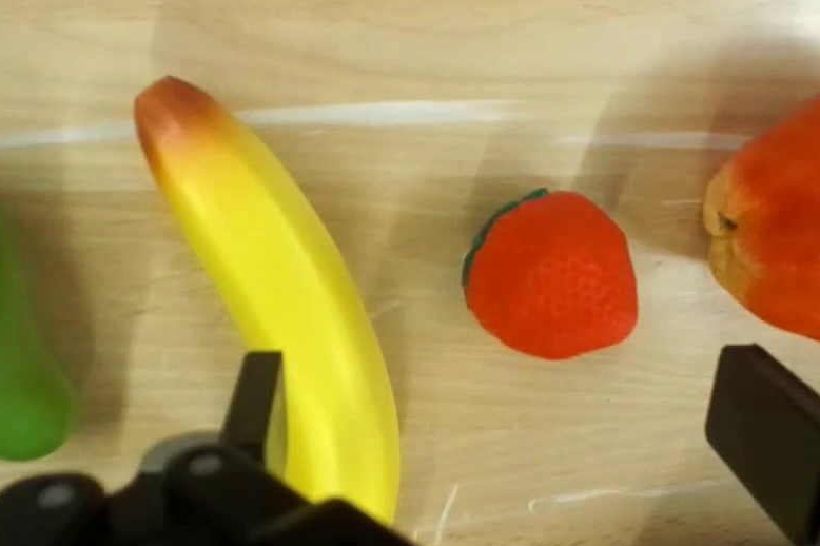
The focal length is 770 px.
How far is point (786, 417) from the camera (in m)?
0.13
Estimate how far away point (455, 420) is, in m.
0.25
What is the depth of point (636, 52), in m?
0.22
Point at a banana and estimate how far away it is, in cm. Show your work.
Position in the image: (253, 229)
Edge pixels: (233, 319), (346, 269)
Apparent span = √((346 - 233)² + (319 - 269)²) = 124 px
Physical span ≈ 3.1 cm
Depth = focal length × physical span / apparent span = 770 × 3.1 / 124 = 19.2 cm
